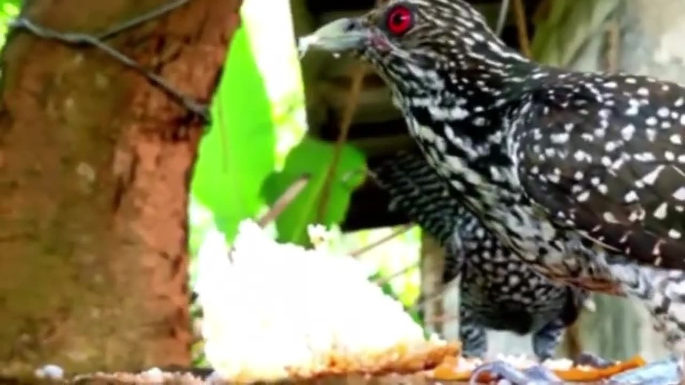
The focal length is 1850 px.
**checking depth order, the bird at <478, 263> or the white food pile nearer the camera? Return JSON.**
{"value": "white food pile"}

**Depth of the point at <446, 156> from the viewer (cm)? A rough figure will do. Return JSON.**
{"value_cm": 93}

**Give me the depth of the point at <498, 166>. Use cm. A rough figure will do. Return JSON.**
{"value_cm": 91}

**Find the depth of the thin twig at <341, 138>. Use cm. A rough figure will do. Return JSON.**
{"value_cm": 113}

**Estimate how far from the lens the point at <76, 159> is. Use cm. A rough figure will do. Return JSON.**
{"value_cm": 86}

**Could you estimate how far the point at <539, 139> is from the camera (cm)? A rough figure will do. Return JSON.**
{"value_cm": 89}

